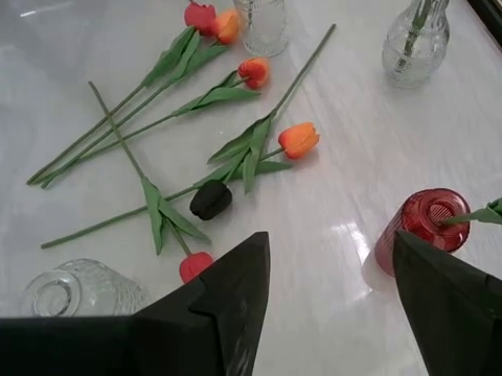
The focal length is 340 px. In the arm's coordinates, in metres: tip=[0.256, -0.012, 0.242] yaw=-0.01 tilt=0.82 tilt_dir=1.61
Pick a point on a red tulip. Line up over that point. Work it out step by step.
Red tulip: pixel (192, 262)
Where the gripper would land: (327, 320)
Offset right in the image ~ -0.127 m
Offset up in the image ~ 0.050 m
Image right, in the arm's axes = (cos(yaw), sin(yaw)) = (cos(-0.01), sin(-0.01)) = (1.000, -0.010)
Image up, in the arm's axes = (-sin(yaw), cos(yaw)) = (0.010, 1.000)
Move = offset right * image right + offset up * image up = -0.127 * (1.000, -0.010) + 0.050 * (0.010, 1.000) = (-0.127, 0.051) m
Target = tip + move = (0.256, -0.012) + (-0.127, 0.051) = (0.129, 0.039) m
Length of the move = sqrt((-0.127)**2 + 0.051**2) = 0.137 m
Lined up to begin with (within 0.02 m)? 0.137 >= 0.02, so no
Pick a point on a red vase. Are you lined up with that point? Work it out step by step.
Red vase: pixel (438, 204)
Where the gripper would land: (327, 320)
Offset right in the image ~ 0.079 m
Offset up in the image ~ 0.066 m
Image right, in the arm's axes = (cos(yaw), sin(yaw)) = (cos(-0.01), sin(-0.01)) = (1.000, -0.010)
Image up, in the arm's axes = (-sin(yaw), cos(yaw)) = (0.010, 1.000)
Move = offset right * image right + offset up * image up = 0.079 * (1.000, -0.010) + 0.066 * (0.010, 1.000) = (0.080, 0.065) m
Target = tip + move = (0.256, -0.012) + (0.080, 0.065) = (0.336, 0.053) m
Length of the move = sqrt(0.080**2 + 0.065**2) = 0.103 m
Lined up (within 0.02 m)? 0.103 >= 0.02, so no
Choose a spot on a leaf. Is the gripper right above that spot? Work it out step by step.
Leaf: pixel (153, 196)
Where the gripper would land: (327, 320)
Offset right in the image ~ -0.184 m
Offset up in the image ~ 0.124 m
Image right, in the arm's axes = (cos(yaw), sin(yaw)) = (cos(-0.01), sin(-0.01)) = (1.000, -0.010)
Image up, in the arm's axes = (-sin(yaw), cos(yaw)) = (0.010, 1.000)
Move = offset right * image right + offset up * image up = -0.184 * (1.000, -0.010) + 0.124 * (0.010, 1.000) = (-0.183, 0.126) m
Target = tip + move = (0.256, -0.012) + (-0.183, 0.126) = (0.073, 0.114) m
Length of the move = sqrt((-0.183)**2 + 0.126**2) = 0.222 m
Lined up (within 0.02 m)? 0.222 >= 0.02, so no
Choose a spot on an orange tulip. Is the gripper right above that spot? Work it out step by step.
Orange tulip: pixel (299, 137)
Where the gripper would land: (327, 320)
Offset right in the image ~ -0.025 m
Offset up in the image ~ 0.186 m
Image right, in the arm's axes = (cos(yaw), sin(yaw)) = (cos(-0.01), sin(-0.01)) = (1.000, -0.010)
Image up, in the arm's axes = (-sin(yaw), cos(yaw)) = (0.010, 1.000)
Move = offset right * image right + offset up * image up = -0.025 * (1.000, -0.010) + 0.186 * (0.010, 1.000) = (-0.023, 0.186) m
Target = tip + move = (0.256, -0.012) + (-0.023, 0.186) = (0.233, 0.174) m
Length of the move = sqrt((-0.023)**2 + 0.186**2) = 0.187 m
Lined up (within 0.02 m)? 0.187 >= 0.02, so no
